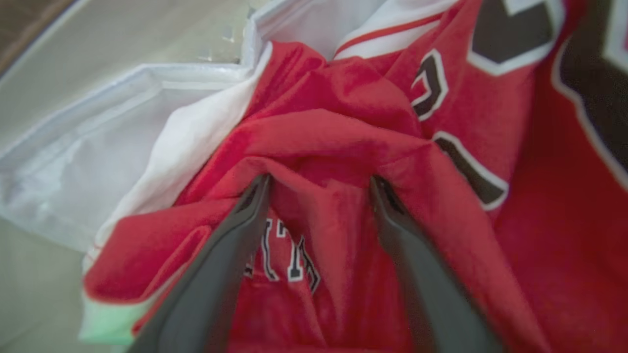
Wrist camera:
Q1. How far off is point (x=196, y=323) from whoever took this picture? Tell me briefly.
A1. Somewhere near 6 centimetres.

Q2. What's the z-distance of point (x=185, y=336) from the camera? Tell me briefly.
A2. I'd say 5 centimetres.

